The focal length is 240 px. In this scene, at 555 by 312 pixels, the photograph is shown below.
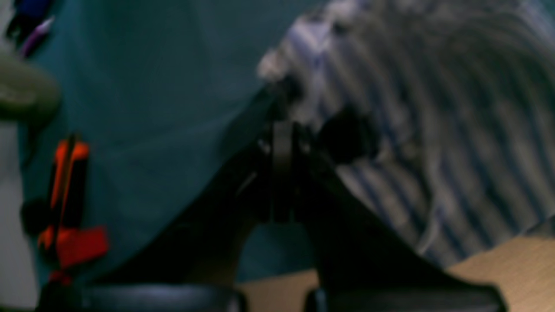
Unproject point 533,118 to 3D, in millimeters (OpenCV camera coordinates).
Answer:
(175, -28, 161)

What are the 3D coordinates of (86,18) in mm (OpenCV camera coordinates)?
(-253, -181, 299)

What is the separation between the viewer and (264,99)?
23.2 cm

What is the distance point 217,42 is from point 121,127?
5.84 inches

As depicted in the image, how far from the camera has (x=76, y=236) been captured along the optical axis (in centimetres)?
25.1

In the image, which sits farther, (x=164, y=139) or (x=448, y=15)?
(x=164, y=139)

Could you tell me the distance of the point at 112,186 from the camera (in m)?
0.271

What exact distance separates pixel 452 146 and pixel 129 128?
1.050 feet

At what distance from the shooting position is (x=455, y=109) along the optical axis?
0.584ft

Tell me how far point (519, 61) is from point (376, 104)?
10.0 cm

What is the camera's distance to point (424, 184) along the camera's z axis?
0.183 metres

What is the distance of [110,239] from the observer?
0.877 feet

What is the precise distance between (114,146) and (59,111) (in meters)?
0.102

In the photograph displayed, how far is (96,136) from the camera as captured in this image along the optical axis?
28.0 cm

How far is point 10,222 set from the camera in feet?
0.999

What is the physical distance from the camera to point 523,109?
0.164 m

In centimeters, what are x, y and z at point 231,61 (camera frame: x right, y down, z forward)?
(-5.3, -10.1, 24.5)

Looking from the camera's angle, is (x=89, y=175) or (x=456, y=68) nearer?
(x=456, y=68)

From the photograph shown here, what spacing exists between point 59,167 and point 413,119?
37.6cm

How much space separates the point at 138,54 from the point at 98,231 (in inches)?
8.29

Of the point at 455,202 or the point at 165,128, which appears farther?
the point at 165,128
